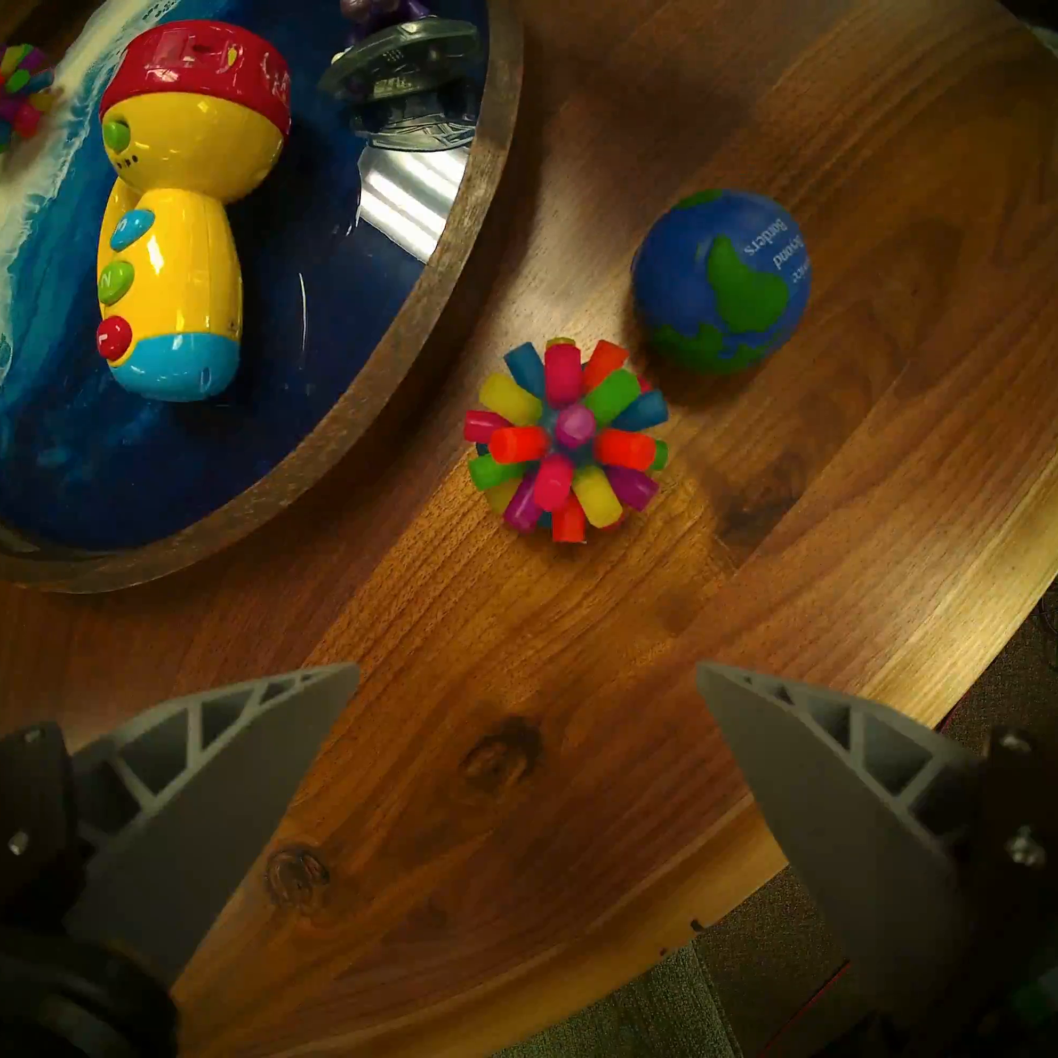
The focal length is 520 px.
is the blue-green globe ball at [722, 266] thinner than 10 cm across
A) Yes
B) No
A) Yes
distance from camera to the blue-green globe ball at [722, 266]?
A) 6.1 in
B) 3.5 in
A) 6.1 in
